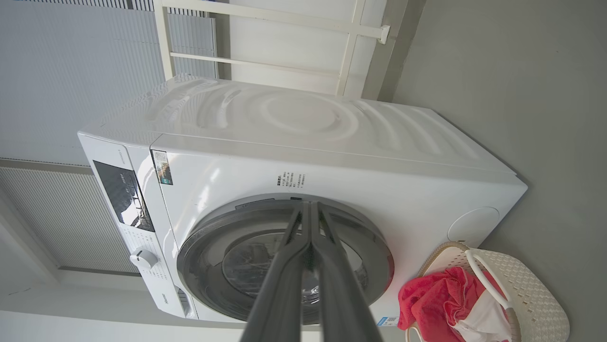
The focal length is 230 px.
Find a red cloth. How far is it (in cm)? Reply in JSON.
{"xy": [439, 296], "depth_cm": 50.5}
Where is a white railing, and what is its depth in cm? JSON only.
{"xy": [357, 30], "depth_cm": 109.6}
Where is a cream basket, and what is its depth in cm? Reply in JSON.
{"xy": [538, 319], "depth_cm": 33.9}
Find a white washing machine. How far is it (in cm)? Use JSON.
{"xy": [218, 150], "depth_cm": 40.2}
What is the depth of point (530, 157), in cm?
46.2
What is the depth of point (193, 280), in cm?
53.9
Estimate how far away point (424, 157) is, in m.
0.471
